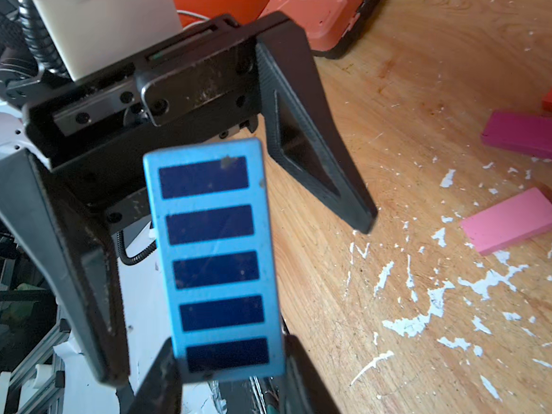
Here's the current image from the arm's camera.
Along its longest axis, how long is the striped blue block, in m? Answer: ~0.059 m
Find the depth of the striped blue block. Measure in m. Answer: ~0.083 m
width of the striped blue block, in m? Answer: ~0.029 m
